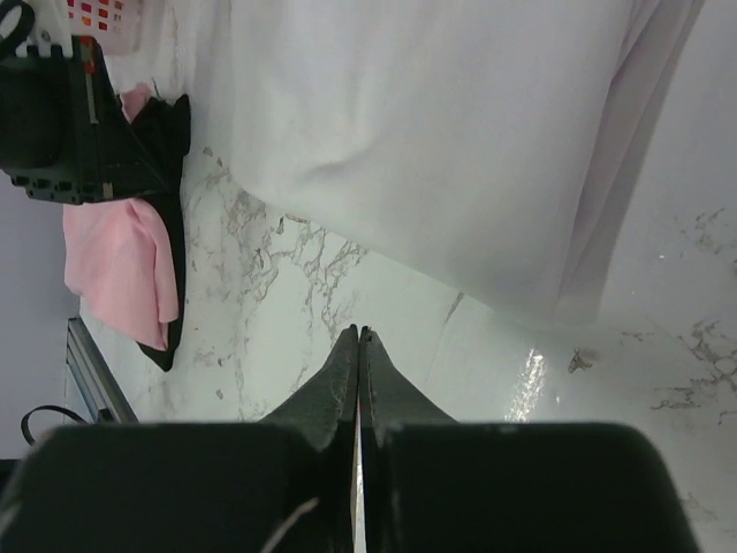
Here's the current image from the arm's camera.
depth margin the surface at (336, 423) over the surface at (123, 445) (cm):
4.1
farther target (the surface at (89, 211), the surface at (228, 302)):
surface at (89, 211)
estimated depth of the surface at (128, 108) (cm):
35.1
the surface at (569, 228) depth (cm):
13.8
